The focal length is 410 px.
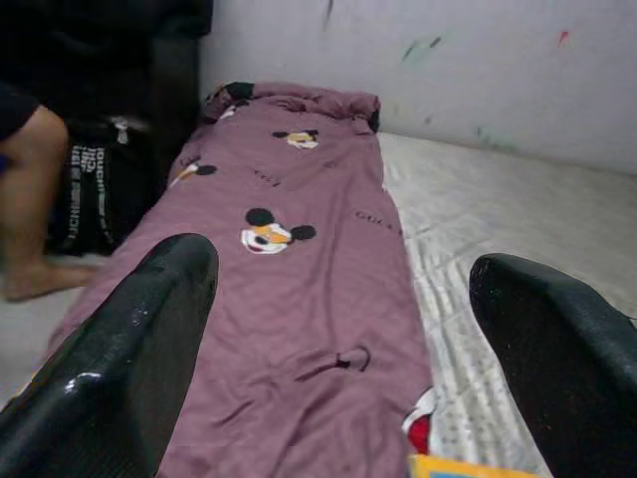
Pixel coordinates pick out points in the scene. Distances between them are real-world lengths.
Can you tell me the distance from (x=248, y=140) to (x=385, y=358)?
696mm

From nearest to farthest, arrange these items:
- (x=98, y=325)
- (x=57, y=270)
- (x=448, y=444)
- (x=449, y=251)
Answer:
(x=98, y=325) < (x=448, y=444) < (x=449, y=251) < (x=57, y=270)

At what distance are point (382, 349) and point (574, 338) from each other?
0.447 metres

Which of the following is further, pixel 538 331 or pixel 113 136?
pixel 113 136

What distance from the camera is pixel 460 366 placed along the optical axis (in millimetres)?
544

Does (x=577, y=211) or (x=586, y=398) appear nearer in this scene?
(x=586, y=398)

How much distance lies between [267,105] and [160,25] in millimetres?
388

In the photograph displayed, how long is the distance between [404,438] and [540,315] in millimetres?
389

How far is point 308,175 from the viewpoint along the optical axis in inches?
35.42

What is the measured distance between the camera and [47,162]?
0.845m

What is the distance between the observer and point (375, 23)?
1.191m

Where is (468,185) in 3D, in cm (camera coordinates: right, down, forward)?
(39.2, -14.6, 107.1)

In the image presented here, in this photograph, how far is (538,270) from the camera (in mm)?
82

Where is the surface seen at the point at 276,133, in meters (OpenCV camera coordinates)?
(-0.116, -0.279, 1.059)

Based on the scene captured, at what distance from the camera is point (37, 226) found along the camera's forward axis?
2.920 feet

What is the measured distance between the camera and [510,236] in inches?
34.29

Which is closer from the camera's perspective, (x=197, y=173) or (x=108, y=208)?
(x=197, y=173)

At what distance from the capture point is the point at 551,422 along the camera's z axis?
0.072 meters

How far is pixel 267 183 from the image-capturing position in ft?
2.765

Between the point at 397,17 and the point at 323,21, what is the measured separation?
8.55 inches

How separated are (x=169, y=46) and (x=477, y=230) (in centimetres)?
85.5

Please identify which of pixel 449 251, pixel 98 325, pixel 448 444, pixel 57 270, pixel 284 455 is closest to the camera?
pixel 98 325

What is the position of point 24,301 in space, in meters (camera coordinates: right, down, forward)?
(-0.714, 0.145, 0.973)
